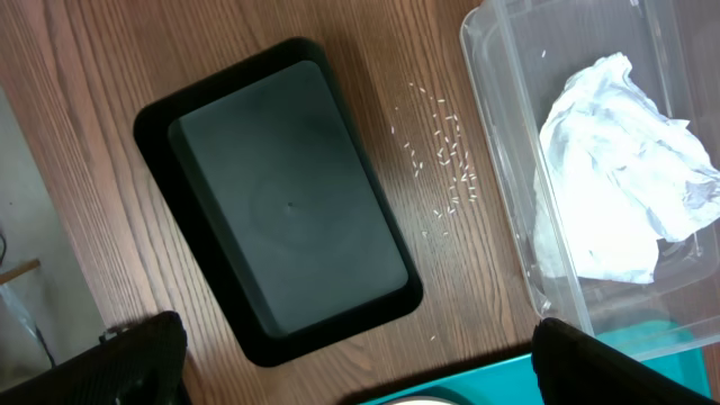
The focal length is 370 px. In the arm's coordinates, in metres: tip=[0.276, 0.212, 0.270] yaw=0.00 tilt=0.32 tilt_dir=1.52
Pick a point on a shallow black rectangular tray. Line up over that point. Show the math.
Shallow black rectangular tray: pixel (276, 339)
Going straight down, the gripper lands at: (355, 199)
Offset right in the image ≈ -0.084 m
Offset up in the image ≈ -0.153 m
Image right, in the arm's axes = (cos(yaw), sin(yaw)) = (cos(0.00), sin(0.00)) = (1.000, 0.000)
Image up, in the arm's axes = (-sin(yaw), cos(yaw)) = (0.000, 1.000)
Move = offset right × image right + offset up × image up = -0.084 × (1.000, 0.000) + (-0.153) × (0.000, 1.000) = (-0.084, -0.153) m
New position = tip + move = (0.276, 0.212) + (-0.084, -0.153) = (0.192, 0.059) m
Length of the move = √((-0.084)² + (-0.153)²) = 0.175 m
Already lined up (within 0.02 m)? 0.175 ≥ 0.02, so no
